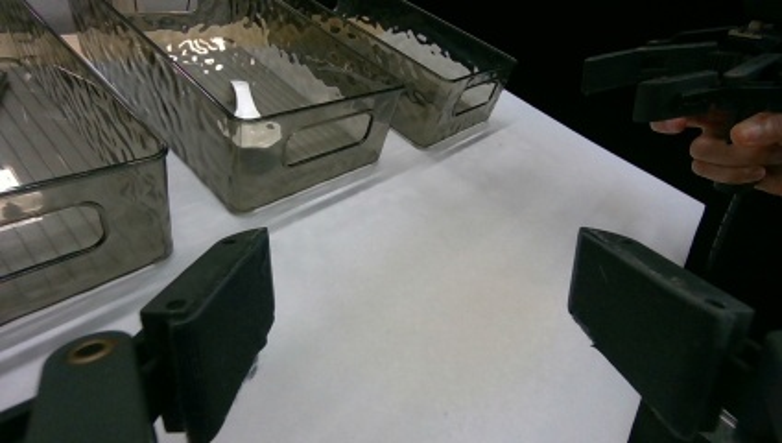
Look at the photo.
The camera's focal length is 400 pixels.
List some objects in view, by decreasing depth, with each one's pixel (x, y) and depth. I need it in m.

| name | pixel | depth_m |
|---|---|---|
| gray transparent plastic bin | [262, 104] | 0.382 |
| gray transparent plastic bin | [454, 80] | 0.360 |
| white plastic object | [251, 133] | 0.234 |
| gray transparent plastic bin | [83, 191] | 0.171 |

